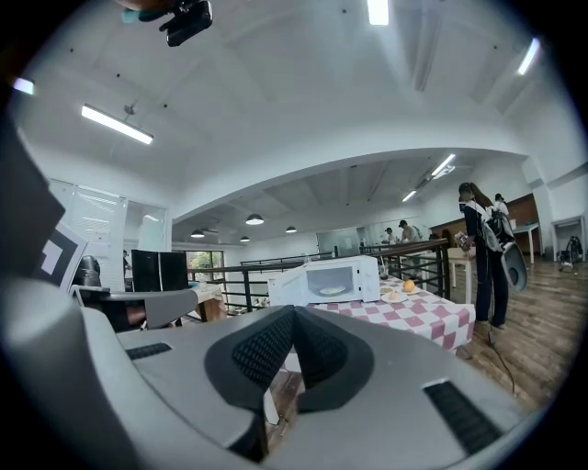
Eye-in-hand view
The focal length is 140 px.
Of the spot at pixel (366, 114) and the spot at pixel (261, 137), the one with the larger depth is the spot at pixel (261, 137).
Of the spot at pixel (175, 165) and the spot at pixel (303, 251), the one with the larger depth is the spot at pixel (303, 251).
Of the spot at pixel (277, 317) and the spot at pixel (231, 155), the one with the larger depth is the spot at pixel (231, 155).
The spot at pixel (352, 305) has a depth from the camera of seventy centimetres.
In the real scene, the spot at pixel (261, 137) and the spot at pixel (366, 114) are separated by one hundred sixty centimetres, point to point.
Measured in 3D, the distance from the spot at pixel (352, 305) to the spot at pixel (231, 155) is two hundred sixty-seven centimetres.
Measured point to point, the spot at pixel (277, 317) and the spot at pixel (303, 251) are four hundred ninety-three centimetres apart.
